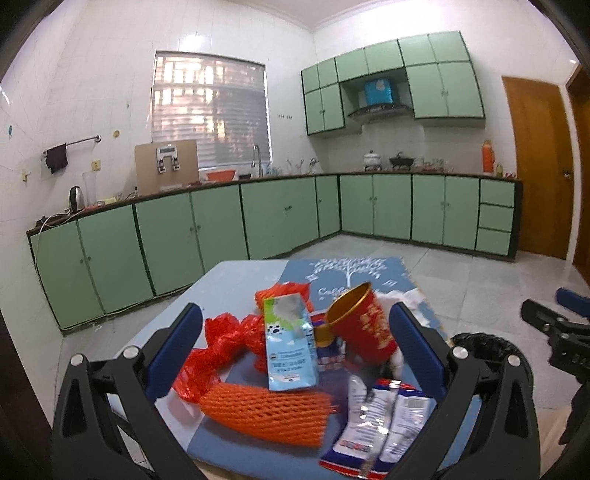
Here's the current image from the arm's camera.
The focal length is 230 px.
Input: Checking: how far is the point at (367, 385) from my camera right now? [meters] Return JSON.
Output: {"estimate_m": 0.21}
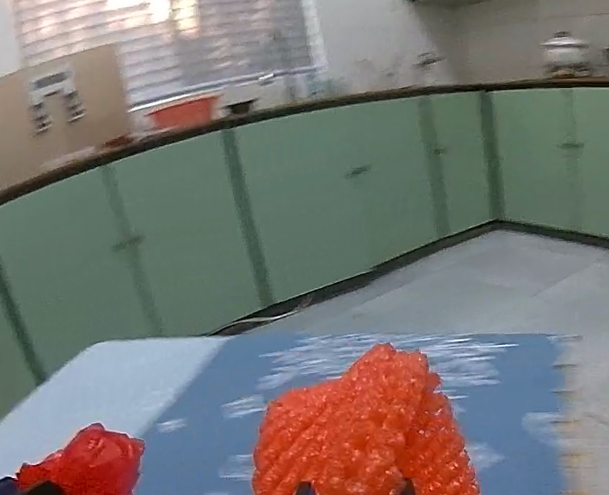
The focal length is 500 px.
Input: Checking: how far is the point at (106, 26) from my camera right now? [meters] Return JSON.
Output: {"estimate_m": 1.95}
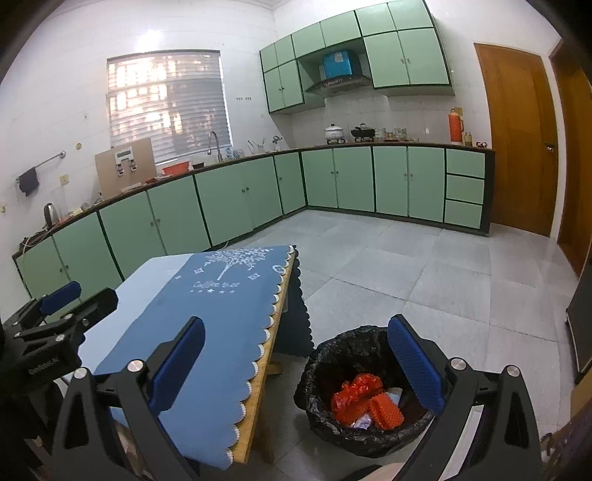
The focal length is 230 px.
Input: Checking: how far is the point at (319, 117) from my camera right now? [meters] Return JSON.
Output: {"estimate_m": 2.77}
